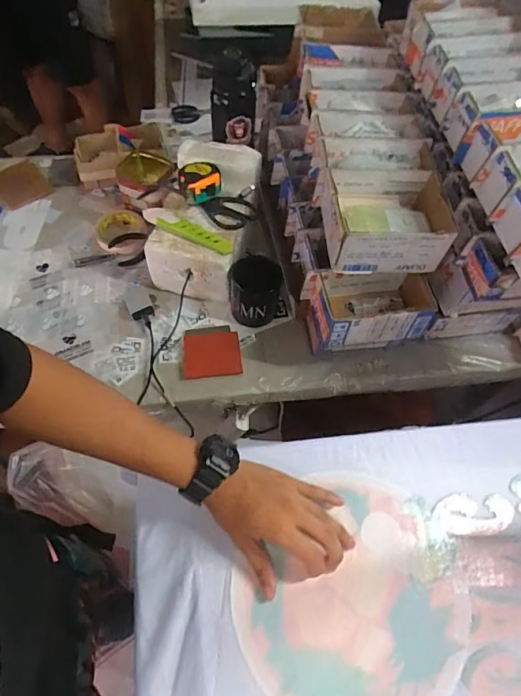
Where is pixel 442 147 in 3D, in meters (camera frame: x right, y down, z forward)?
(0.275, -0.302, 0.657)

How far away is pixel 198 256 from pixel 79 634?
0.53 meters

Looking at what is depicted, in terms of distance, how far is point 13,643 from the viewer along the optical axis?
0.51 m

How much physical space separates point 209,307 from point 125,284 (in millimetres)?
160

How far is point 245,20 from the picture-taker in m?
1.09

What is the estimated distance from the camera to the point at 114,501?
0.85m

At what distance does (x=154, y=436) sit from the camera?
1.345 feet

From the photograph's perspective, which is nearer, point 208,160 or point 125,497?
point 208,160

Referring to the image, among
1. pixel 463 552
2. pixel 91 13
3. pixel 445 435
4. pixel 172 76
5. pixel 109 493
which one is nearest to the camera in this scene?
pixel 463 552

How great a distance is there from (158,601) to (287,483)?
0.18 metres

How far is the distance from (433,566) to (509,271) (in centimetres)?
36.0

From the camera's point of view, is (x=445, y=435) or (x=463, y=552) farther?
(x=445, y=435)

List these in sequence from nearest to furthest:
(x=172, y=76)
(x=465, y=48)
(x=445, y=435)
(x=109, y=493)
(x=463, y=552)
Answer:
(x=463, y=552), (x=445, y=435), (x=465, y=48), (x=109, y=493), (x=172, y=76)

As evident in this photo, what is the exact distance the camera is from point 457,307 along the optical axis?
67.5cm

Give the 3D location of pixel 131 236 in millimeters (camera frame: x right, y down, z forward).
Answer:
(-239, -207, 799)

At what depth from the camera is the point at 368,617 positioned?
440 millimetres

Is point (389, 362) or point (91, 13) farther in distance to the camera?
point (91, 13)

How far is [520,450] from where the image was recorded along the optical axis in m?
0.54

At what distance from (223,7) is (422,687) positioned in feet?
4.28

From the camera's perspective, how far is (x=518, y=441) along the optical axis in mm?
544

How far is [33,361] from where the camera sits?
1.198 feet

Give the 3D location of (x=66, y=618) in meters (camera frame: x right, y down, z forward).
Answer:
(-0.239, 0.331, 0.543)

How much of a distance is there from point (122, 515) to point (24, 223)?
0.62 m
